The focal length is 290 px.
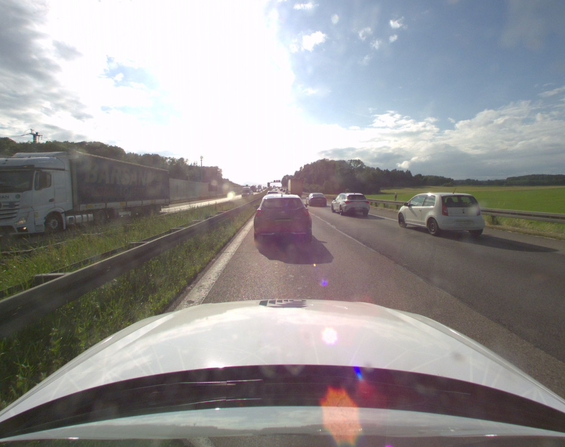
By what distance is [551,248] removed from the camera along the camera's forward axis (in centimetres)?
763

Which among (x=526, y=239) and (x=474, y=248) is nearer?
(x=474, y=248)

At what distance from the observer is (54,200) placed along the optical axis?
44.0 feet

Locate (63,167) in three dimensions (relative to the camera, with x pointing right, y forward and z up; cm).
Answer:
(-1083, 1384, 274)

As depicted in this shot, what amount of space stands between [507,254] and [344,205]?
11362mm

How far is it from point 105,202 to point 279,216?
1394cm

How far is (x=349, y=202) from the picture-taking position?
58.3 feet

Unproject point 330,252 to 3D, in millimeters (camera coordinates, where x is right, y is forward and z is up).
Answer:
(1199, 7323, -689)

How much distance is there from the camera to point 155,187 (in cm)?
2460

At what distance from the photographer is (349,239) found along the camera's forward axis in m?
9.10

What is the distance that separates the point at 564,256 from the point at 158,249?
876 centimetres

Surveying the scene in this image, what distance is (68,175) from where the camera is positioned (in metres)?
13.8

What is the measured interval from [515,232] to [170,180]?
26690 millimetres

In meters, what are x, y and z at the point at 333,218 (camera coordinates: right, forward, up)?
(2.85, 16.26, 0.30)

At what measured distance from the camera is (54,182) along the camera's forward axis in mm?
15397

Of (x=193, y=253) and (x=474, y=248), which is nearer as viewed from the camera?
(x=193, y=253)

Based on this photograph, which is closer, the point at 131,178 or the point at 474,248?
the point at 474,248

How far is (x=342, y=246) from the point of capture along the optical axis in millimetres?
8027

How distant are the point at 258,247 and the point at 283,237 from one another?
178cm

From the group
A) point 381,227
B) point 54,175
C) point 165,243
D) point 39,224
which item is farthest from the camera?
point 54,175

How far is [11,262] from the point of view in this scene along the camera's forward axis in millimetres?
4549

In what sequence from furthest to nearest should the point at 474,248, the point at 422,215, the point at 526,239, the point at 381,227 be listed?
1. the point at 381,227
2. the point at 422,215
3. the point at 526,239
4. the point at 474,248

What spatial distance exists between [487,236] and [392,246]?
4080 mm
